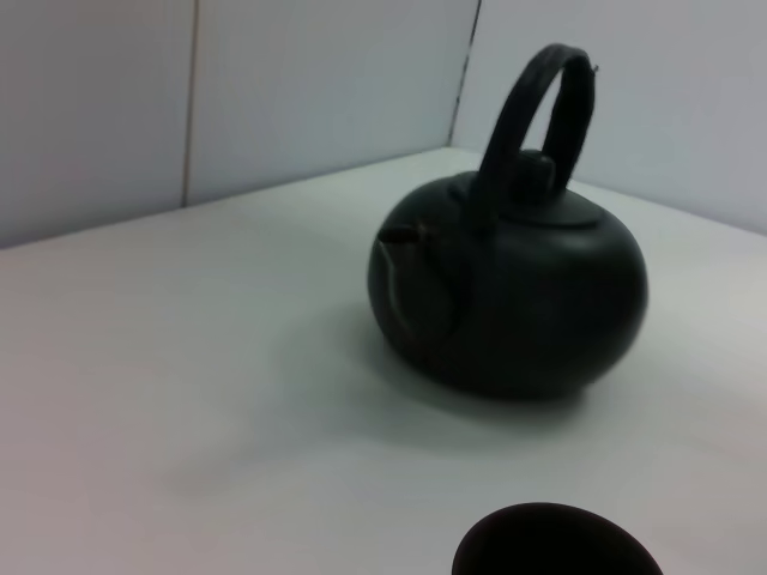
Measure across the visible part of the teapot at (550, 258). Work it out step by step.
Real size ≈ 11.1 cm
Edge pixels: (459, 174), (634, 335)
Size in the image = √((634 − 459)² + (335 − 174)²) = 238 px
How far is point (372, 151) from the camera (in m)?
0.708
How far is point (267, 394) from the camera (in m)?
0.318
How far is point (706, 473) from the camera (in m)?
0.317
